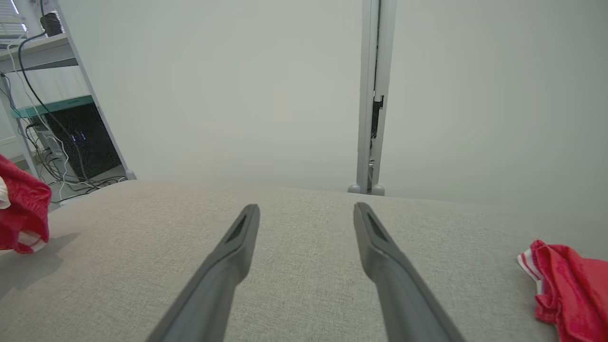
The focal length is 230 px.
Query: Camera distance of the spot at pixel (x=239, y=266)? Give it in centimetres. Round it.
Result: 8
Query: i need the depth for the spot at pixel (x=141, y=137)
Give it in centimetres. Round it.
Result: 90
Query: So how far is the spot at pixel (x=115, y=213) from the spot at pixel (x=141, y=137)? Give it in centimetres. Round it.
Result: 60
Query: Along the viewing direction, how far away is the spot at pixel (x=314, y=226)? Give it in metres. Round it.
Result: 0.35
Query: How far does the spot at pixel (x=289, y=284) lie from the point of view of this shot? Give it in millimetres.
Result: 259
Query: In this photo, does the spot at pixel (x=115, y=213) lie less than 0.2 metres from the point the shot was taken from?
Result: No.
